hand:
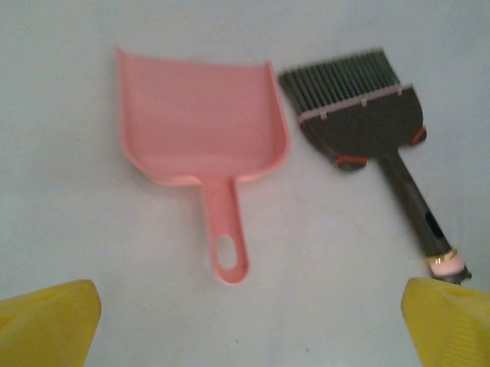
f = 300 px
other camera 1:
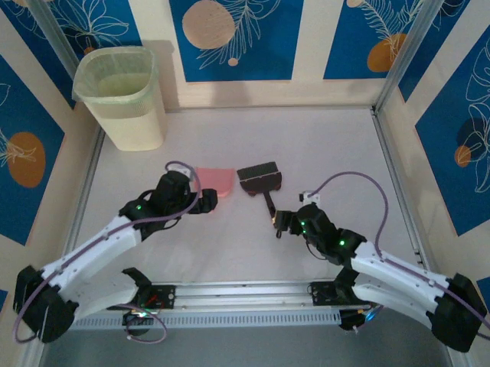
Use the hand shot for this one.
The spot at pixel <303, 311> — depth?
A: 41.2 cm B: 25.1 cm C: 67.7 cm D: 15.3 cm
B
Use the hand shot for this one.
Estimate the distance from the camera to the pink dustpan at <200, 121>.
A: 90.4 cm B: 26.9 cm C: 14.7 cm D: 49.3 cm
B
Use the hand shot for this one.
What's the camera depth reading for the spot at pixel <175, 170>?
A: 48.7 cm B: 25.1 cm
B
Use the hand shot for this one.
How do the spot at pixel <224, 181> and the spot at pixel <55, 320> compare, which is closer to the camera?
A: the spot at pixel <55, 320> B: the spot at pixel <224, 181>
A
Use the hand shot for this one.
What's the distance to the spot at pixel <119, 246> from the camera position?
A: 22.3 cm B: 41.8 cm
A
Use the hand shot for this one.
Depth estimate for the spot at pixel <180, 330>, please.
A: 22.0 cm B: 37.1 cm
A
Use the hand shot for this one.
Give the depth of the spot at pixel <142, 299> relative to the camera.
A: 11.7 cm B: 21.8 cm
B
